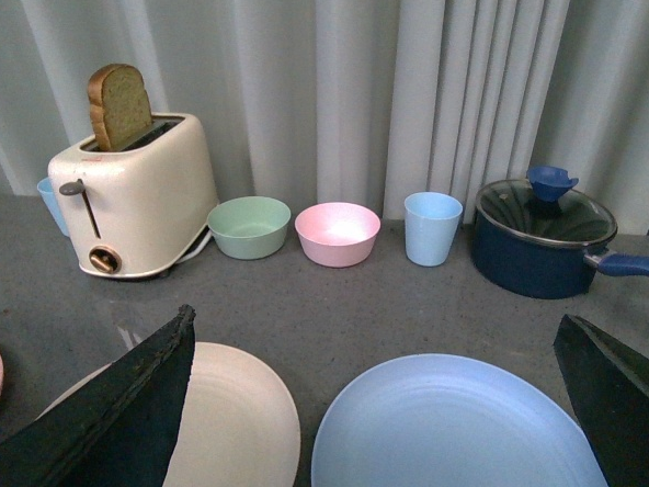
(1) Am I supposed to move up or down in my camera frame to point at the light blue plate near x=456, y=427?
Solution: Down.
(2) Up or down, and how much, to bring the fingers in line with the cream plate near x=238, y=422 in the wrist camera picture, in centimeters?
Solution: Down: 26.2 cm.
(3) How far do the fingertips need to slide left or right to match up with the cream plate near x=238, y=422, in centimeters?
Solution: Left: 9.2 cm.
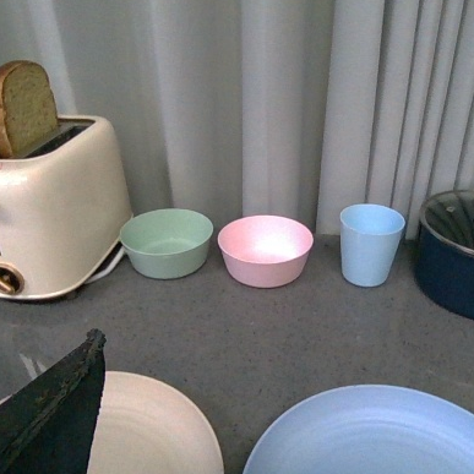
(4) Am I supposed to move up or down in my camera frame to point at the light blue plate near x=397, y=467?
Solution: Down.
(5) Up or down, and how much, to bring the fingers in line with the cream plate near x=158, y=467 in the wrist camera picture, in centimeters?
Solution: Down: 26.2 cm.
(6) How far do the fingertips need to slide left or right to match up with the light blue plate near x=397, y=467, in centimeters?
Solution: Right: 9.7 cm.
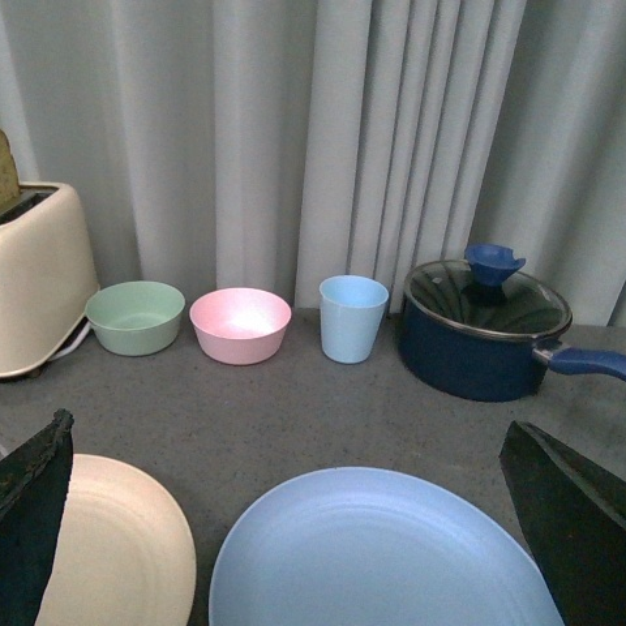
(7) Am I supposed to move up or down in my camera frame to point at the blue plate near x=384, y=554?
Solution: Down.
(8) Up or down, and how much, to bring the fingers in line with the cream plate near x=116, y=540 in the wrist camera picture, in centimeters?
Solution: Down: 26.2 cm.
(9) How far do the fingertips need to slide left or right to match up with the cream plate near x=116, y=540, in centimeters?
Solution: Left: 10.0 cm.
